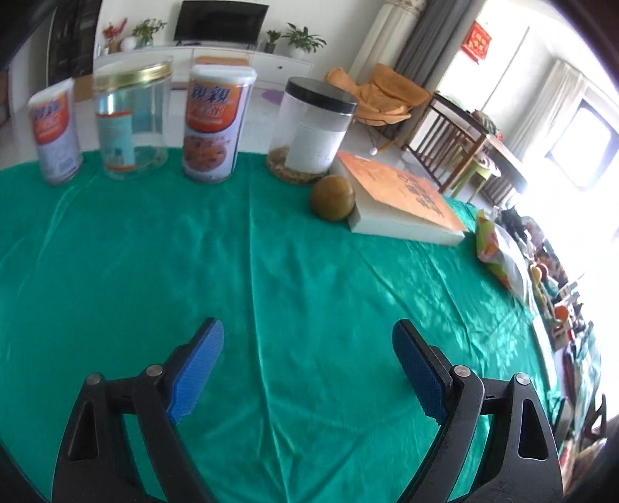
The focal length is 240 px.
Input: What camera-frame translation would place the greenish-brown round fruit @ (333, 197) exactly where the black-lidded jar @ (315, 132) is (left/right, up/down, forward/back)?
Output: left 1.7cm, then up 7.2cm, then back 0.7cm
Input: Would the greenish-brown round fruit @ (333, 197) be too wide to fit between fingers spread 6.8cm apart?
Output: no
Input: Where the thick book @ (402, 205) currently is, that's where the black-lidded jar @ (315, 132) should go; what's the move in the camera's left/right, up/down and forward/back directions?
Output: right 10.3cm, then down 7.2cm, then forward 3.2cm
